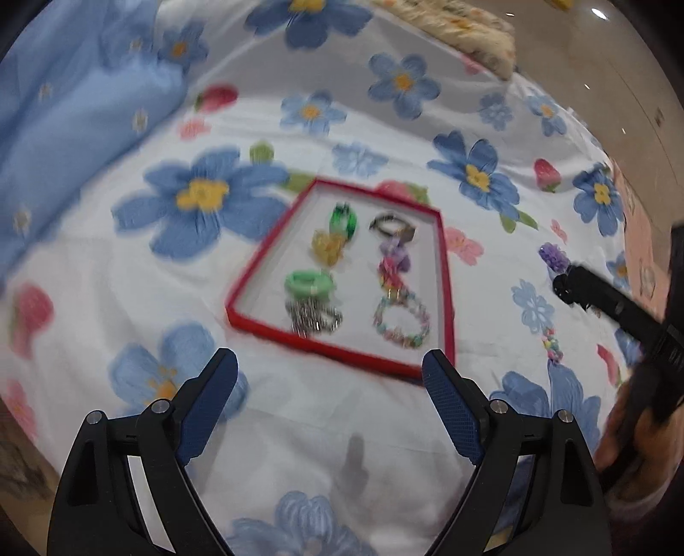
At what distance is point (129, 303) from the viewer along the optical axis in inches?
7.92

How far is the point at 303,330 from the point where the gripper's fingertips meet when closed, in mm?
118

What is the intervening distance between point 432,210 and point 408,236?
8.8 centimetres

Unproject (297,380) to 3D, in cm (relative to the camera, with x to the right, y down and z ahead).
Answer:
(-2.3, 7.0, 17.8)

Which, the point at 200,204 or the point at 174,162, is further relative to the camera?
the point at 174,162

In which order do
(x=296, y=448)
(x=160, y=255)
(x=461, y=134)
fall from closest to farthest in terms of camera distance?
(x=296, y=448)
(x=160, y=255)
(x=461, y=134)

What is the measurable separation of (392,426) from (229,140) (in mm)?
541

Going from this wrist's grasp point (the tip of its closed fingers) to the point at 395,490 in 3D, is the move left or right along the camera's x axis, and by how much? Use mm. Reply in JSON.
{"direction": "right", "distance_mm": 48}

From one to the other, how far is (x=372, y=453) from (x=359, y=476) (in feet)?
0.066

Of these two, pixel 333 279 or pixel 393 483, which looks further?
pixel 333 279

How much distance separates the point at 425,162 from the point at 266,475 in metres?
0.613

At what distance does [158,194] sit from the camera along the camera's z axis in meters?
0.332

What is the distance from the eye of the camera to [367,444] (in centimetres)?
16.0

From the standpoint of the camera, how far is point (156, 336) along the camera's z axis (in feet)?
0.603

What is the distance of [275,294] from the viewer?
26.9 centimetres

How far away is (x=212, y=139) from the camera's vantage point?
0.442 metres

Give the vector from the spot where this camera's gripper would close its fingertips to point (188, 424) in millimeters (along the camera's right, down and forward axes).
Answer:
(-43, 9, -67)

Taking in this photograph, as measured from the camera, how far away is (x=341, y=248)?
327 mm

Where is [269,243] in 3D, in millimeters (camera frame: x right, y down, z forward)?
(-69, -43, 296)

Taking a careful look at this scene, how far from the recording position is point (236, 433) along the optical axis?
0.140 metres

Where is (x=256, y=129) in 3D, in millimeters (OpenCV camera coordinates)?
(-155, -320, 476)

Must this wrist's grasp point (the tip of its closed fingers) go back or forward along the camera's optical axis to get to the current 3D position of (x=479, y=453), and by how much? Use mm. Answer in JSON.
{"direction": "back", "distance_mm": 75}

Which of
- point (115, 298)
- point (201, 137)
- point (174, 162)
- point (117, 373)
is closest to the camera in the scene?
point (117, 373)

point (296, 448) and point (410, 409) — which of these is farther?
point (410, 409)

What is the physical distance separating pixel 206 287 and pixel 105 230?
0.200m

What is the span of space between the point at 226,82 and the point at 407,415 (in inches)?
28.40

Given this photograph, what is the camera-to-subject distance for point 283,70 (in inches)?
17.78
